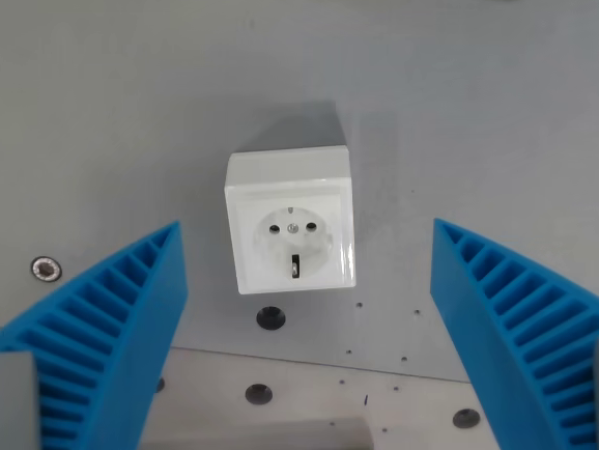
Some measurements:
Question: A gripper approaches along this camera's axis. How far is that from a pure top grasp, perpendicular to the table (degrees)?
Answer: 27

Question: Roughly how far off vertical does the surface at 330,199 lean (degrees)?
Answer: 89

